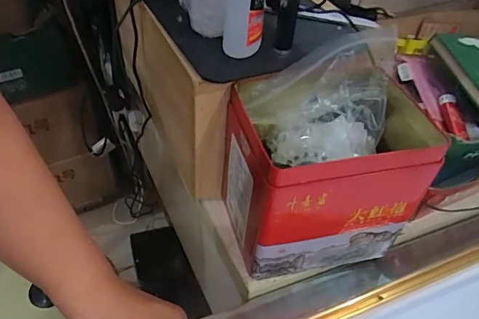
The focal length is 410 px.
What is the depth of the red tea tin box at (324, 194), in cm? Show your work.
Edges: (224, 161), (444, 161)
Actual size ≈ 24.3 cm
Apparent size = 444 − 224 = 220 px
Depth = focal length × actual size ÷ apparent size = 410 × 24.3 ÷ 220 = 45.3 cm
